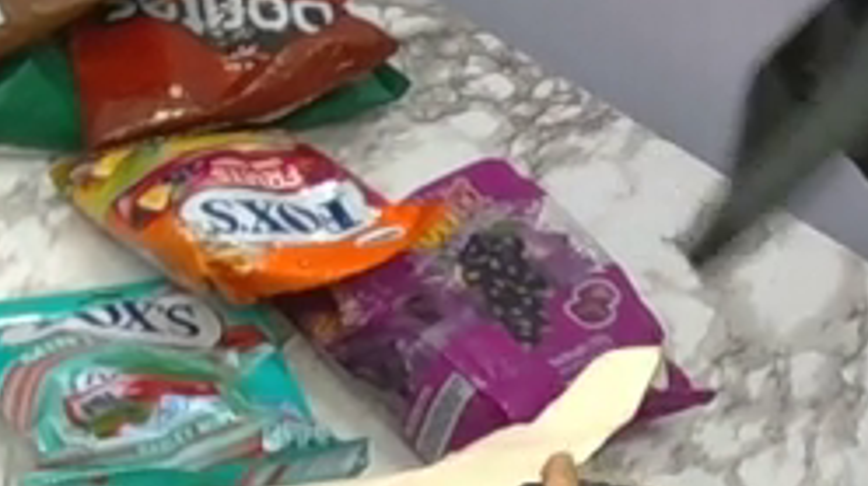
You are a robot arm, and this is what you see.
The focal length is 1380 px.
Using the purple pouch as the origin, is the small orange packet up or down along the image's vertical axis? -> up
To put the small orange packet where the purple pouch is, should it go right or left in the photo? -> right
